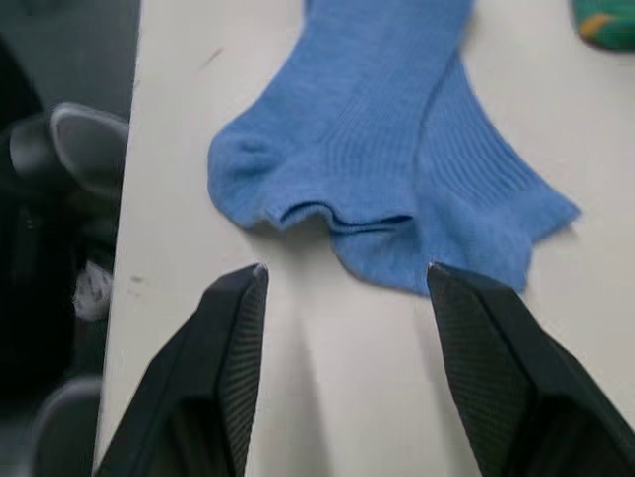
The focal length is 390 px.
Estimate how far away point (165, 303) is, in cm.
14.6
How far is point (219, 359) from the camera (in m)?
0.064
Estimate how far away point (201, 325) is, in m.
0.070
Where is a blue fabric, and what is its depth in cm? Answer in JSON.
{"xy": [369, 134], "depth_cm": 17.4}
